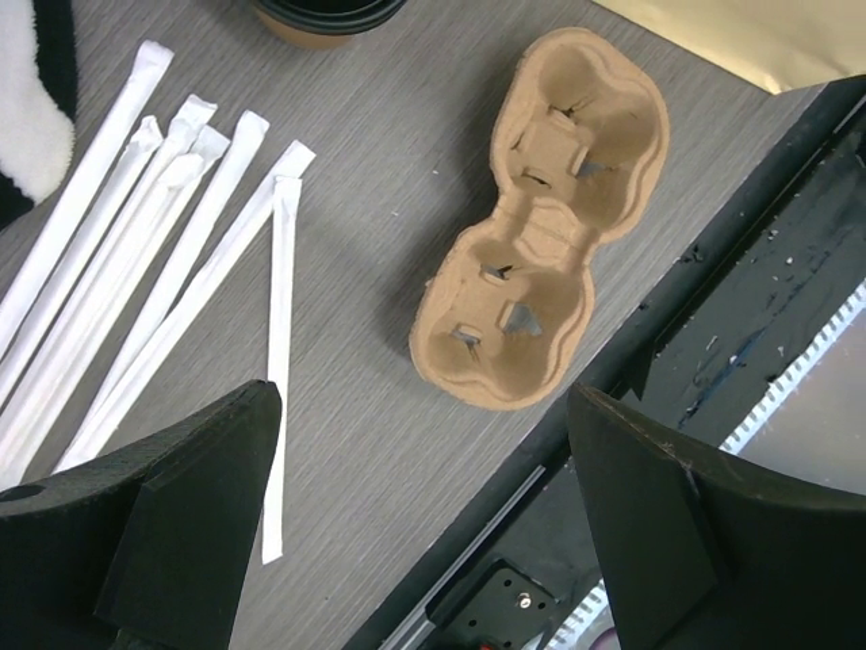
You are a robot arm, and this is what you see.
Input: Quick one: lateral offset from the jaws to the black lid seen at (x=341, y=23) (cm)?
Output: For the black lid seen at (x=341, y=23): 3.1 cm left.
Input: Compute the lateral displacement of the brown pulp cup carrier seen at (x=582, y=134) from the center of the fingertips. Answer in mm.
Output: Best guess: 99 mm right.
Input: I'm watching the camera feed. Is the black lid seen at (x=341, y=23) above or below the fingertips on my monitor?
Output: The black lid seen at (x=341, y=23) appears above the fingertips in the photo.
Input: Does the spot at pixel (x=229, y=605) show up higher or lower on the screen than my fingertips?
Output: In the 2D image, the spot at pixel (x=229, y=605) appears lower than the fingertips.
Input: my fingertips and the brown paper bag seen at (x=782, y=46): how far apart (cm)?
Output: roughly 32.1 cm
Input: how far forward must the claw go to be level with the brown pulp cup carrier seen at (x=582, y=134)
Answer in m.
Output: It's 0.224 m.
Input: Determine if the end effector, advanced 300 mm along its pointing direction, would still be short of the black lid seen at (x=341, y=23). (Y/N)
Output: N
